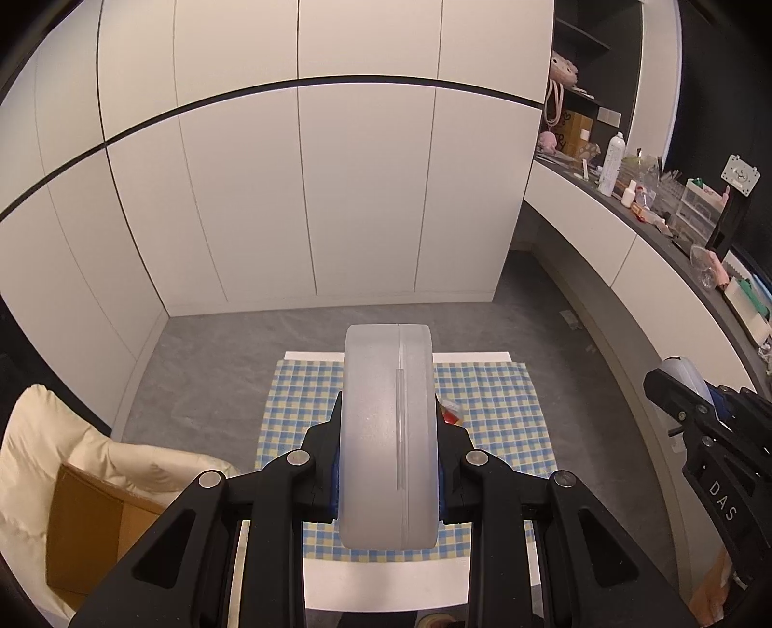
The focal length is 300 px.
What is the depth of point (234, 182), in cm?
93.3
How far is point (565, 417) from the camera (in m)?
1.047
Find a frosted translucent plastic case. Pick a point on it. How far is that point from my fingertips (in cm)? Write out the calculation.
Where the fingertips would meet: at (383, 405), depth ≈ 13.1 cm
Frosted translucent plastic case: at (388, 435), depth ≈ 7.8 cm
Forward = object depth − fingertip depth = 7.8 − 13.1 = -5.3 cm
Right of the fingertips ≈ 0.1 cm
Down from the fingertips ≈ -0.5 cm
Distance = √(forward² + right² + down²) = √((-5.3)² + 0.1² + (-0.5)²) = 5.3 cm
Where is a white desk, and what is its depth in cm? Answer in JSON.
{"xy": [386, 580], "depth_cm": 35.3}
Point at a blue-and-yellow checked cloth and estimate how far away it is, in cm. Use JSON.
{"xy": [491, 425], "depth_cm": 56.0}
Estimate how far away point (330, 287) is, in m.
1.364
